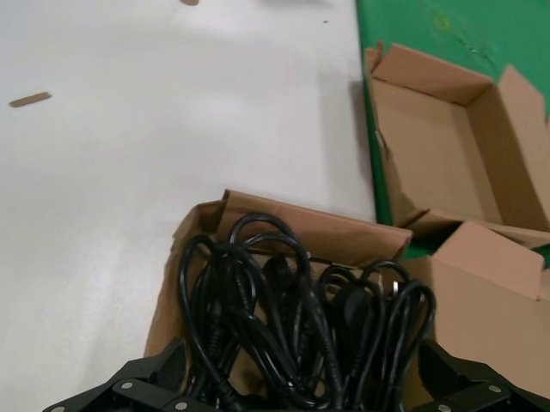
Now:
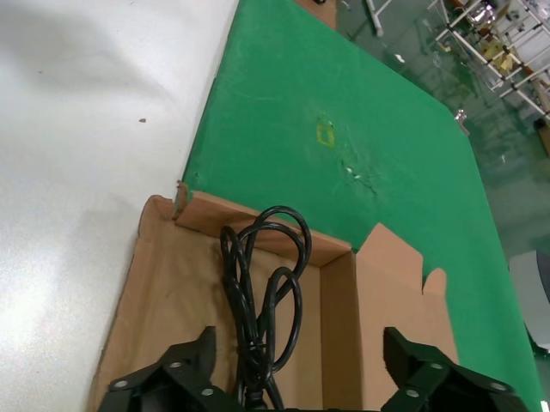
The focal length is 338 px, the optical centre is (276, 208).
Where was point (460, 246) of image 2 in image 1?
out of view
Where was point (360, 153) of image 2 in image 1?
[471, 33]
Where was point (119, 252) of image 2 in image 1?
[345, 94]
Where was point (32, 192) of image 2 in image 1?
[289, 63]
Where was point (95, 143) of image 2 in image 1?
[307, 36]
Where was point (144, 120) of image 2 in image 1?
[326, 21]
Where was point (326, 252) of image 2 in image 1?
[473, 87]
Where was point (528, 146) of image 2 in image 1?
out of view
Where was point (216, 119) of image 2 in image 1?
[368, 16]
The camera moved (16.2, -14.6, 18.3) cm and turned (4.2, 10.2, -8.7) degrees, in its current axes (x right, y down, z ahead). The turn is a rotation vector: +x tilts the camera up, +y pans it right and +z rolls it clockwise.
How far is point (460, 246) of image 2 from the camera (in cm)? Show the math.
Same point in image 1: out of view, so can't triangulate
Depth ≈ 56.5 cm
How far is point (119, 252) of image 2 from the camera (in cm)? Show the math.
Same point in image 1: (345, 94)
Lens distortion: small
With the camera's turn undone = (345, 94) rotated by (-4.2, -10.2, 8.7) degrees = (297, 130)
Disparity in x = 297 − 119 = 178 px
Pixels from centre = 297 − 276 = 21 px
Depth = (focal length × move right − pixels from centre × move ahead) / disparity = (338 × 16.2 − 21 × 18.3) / 178 = (5475.6 − 384.3) / 178 = 5091.3 / 178 = 28.6 cm
